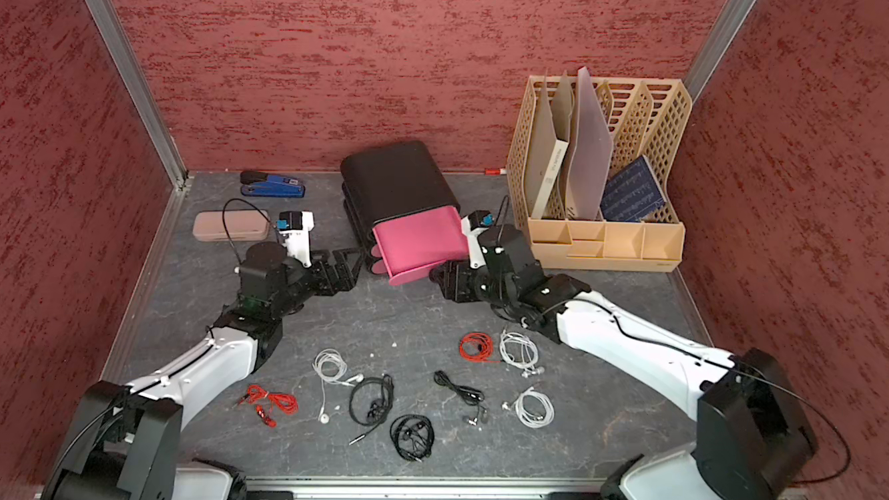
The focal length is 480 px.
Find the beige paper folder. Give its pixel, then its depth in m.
(552, 131), 0.880 m
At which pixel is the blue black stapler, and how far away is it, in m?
(262, 183), 1.175 m
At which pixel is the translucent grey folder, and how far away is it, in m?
(588, 165), 1.045 m
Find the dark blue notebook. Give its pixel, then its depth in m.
(632, 192), 1.039 m
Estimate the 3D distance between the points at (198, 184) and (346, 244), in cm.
42.5
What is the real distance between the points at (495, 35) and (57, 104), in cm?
81.0
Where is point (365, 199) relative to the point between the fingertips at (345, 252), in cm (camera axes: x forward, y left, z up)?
10.7, -3.1, 9.9
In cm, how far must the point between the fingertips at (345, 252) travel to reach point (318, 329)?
20.1
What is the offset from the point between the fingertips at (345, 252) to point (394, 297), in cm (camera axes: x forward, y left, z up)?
14.7, -9.0, -10.5
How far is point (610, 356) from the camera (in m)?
0.554
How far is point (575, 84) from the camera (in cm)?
101.5
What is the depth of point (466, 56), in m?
1.006
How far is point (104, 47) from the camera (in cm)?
95.8
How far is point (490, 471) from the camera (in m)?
0.804
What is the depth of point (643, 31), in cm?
97.0
